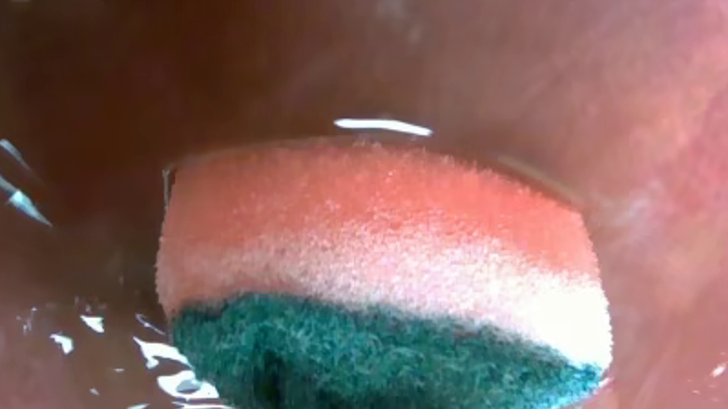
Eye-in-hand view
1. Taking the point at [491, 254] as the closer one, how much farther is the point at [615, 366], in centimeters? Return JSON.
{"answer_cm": 3.4}
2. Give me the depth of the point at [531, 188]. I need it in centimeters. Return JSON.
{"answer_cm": 8.3}
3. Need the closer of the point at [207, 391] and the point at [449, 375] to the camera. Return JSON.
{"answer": "point at [449, 375]"}
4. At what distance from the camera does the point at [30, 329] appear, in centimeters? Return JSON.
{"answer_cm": 8.3}
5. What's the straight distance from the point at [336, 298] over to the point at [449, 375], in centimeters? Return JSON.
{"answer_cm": 1.6}
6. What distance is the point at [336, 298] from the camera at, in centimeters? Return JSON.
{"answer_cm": 6.7}
